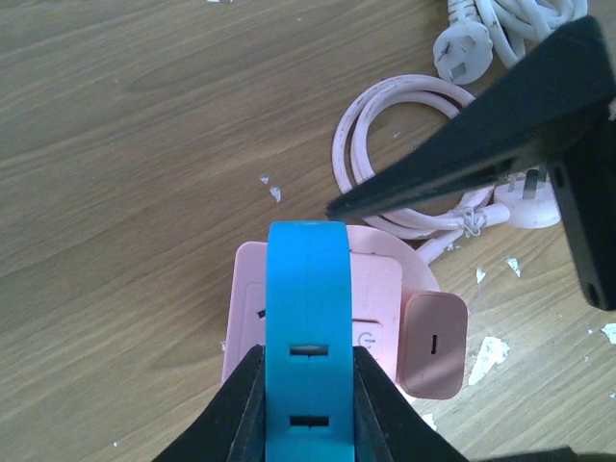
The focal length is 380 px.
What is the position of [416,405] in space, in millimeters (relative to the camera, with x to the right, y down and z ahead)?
(64, 100, 219)

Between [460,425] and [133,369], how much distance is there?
190mm

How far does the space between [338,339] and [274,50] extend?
8.18 inches

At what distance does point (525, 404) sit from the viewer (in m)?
0.230

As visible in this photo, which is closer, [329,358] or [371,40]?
[329,358]

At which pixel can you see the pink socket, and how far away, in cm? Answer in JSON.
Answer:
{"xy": [380, 274], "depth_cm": 13.1}

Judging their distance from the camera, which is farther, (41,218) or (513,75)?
(41,218)

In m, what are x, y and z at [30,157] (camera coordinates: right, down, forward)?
(-0.148, -0.042, 0.201)

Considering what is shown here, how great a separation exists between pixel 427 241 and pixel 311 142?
3.61 inches

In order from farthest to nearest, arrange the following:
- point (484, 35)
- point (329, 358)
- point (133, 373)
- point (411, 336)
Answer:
1. point (484, 35)
2. point (133, 373)
3. point (411, 336)
4. point (329, 358)

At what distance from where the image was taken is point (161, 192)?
20.9 centimetres

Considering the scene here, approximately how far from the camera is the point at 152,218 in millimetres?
207

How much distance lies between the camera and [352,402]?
69 mm

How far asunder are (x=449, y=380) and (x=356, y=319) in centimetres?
4.8

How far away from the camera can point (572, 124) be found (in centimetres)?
9.0

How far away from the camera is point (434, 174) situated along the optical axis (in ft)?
0.327

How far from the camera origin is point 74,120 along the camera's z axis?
0.676 ft

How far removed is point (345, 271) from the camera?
72mm
